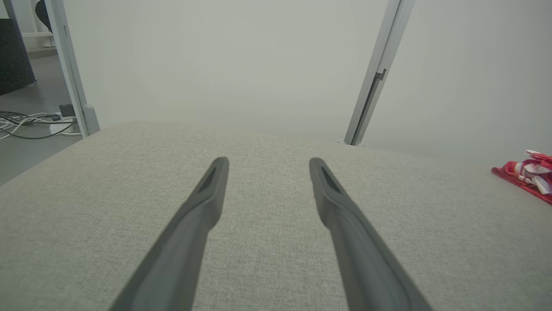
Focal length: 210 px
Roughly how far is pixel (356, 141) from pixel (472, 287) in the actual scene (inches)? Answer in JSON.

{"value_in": 23.7}

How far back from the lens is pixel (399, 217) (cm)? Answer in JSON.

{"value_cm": 26.9}

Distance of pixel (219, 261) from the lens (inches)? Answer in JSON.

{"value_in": 7.8}

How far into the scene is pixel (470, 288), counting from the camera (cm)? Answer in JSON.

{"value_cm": 19.8}

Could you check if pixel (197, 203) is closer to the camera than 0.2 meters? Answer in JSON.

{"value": true}

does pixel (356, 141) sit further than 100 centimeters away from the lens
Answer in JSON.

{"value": false}

